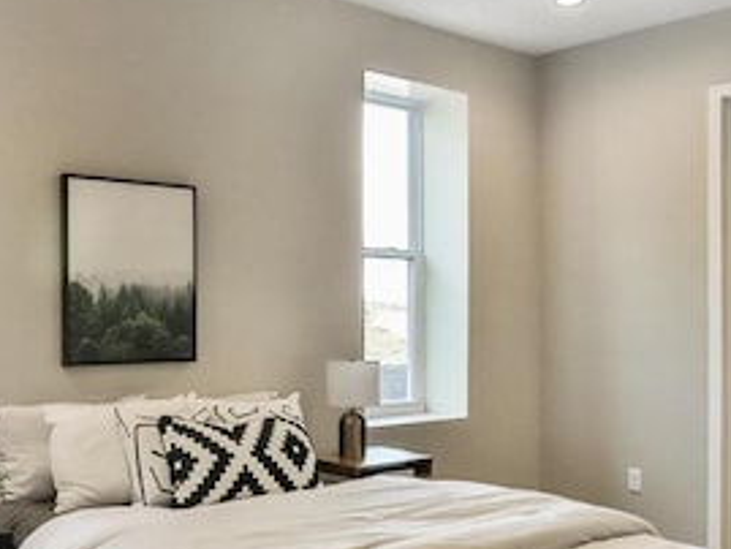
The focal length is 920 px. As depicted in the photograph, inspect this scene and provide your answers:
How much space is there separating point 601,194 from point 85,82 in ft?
9.80

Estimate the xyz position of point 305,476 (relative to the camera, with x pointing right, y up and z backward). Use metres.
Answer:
(-0.22, -0.73, -3.27)

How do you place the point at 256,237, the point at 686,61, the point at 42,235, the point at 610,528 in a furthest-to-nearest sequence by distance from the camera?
the point at 686,61 > the point at 256,237 > the point at 42,235 > the point at 610,528

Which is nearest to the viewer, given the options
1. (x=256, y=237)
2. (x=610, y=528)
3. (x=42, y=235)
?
(x=610, y=528)

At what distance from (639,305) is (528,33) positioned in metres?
1.62

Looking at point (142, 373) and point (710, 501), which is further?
point (710, 501)

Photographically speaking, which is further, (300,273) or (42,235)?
(300,273)

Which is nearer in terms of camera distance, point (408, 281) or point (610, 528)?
point (610, 528)

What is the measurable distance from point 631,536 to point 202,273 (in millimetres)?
2109

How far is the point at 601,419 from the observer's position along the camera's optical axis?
207 inches

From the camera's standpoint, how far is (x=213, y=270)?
406 centimetres

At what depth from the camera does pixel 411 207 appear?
5383 millimetres

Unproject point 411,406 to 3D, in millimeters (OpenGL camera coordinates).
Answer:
(255, -763, -5265)

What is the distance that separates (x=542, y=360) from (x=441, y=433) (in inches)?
36.2

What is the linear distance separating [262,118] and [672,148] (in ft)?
7.34

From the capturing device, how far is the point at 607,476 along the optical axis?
5.23 meters

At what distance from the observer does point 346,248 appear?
4.62 metres

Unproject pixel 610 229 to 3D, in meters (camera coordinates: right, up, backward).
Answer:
(1.36, 0.24, -5.28)

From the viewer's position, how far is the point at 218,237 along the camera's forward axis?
13.4 feet

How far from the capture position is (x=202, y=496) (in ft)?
9.78

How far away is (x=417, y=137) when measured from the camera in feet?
17.8

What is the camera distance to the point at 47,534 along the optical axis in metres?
2.70

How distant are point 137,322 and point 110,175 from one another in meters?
0.61
